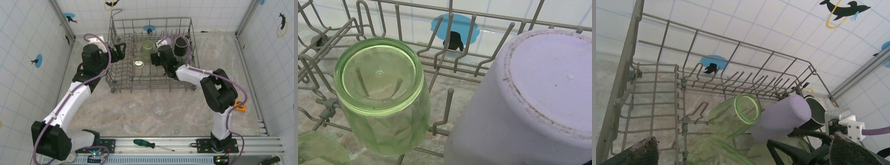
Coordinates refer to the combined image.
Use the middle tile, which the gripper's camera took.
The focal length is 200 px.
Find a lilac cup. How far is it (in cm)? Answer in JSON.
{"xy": [521, 117], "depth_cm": 7.6}
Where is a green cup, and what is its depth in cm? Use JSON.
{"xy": [383, 97], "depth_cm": 13.8}
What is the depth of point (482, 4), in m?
0.319
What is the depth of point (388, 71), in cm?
14.6
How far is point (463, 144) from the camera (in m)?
0.130
